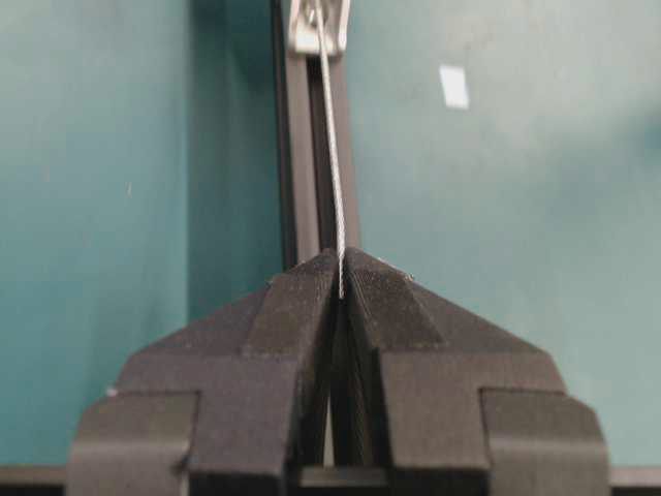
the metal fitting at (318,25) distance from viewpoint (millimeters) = 210
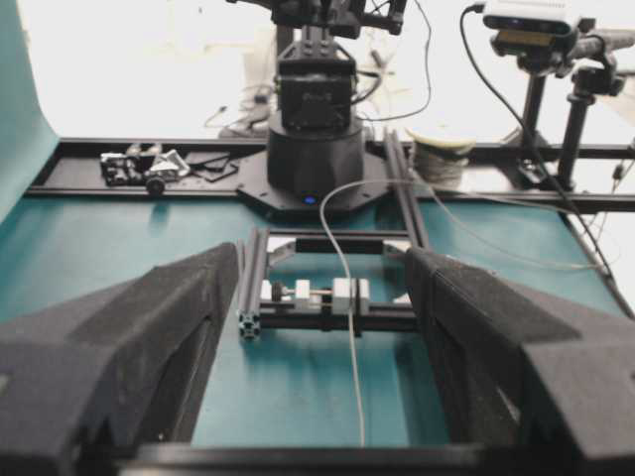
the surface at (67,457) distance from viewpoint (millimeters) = 83
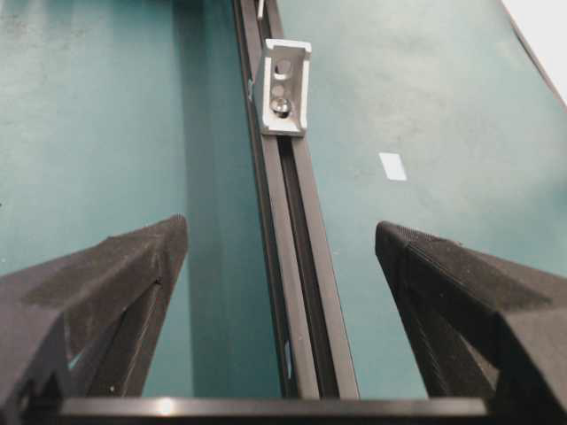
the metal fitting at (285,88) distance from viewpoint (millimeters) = 241
